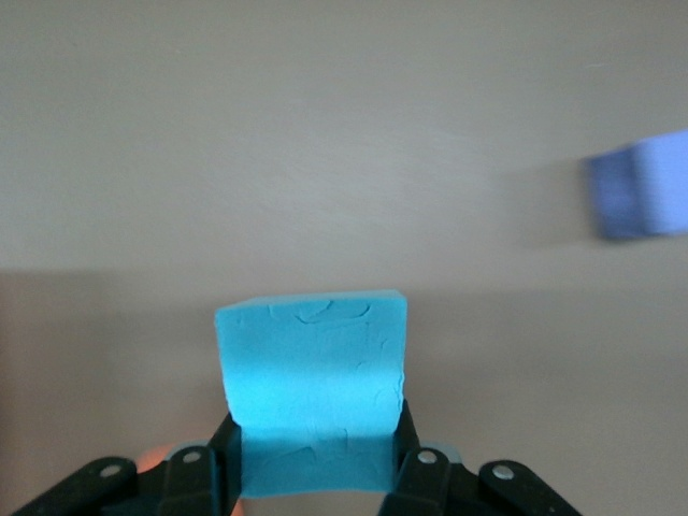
Between point x=257, y=329 and point x=428, y=334, the one more in the foreground is point x=257, y=329.
Between point x=651, y=483 and point x=329, y=380, the one more in the foreground is point x=329, y=380.
The estimated distance from point x=658, y=310 to point x=443, y=243 is 17 cm.
The range from the camera to point x=658, y=310 is 31 cm.
The distance between the lens and point x=443, y=243 is 30 cm.
The distance from the camera to point x=491, y=309 is 31 cm.
The direct distance between point x=428, y=334 and point x=651, y=483 works out to 21 cm.
